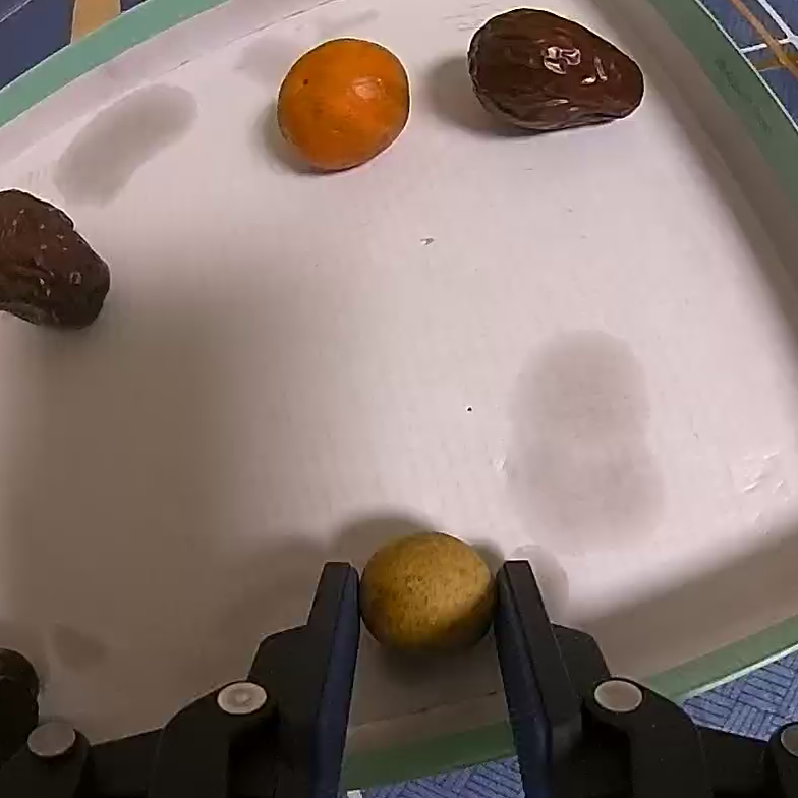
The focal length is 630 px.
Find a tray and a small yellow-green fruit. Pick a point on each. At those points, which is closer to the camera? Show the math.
Tray: at (628, 357), depth ~ 13.6 cm
Small yellow-green fruit: at (424, 586), depth ~ 11.1 cm
Compare the depths: 11.1 < 13.6
Closer to the camera: small yellow-green fruit
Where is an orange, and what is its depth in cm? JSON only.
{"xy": [346, 95], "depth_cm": 13.6}
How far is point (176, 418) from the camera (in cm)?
15.3
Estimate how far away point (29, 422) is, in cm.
16.2
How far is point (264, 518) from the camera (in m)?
0.142
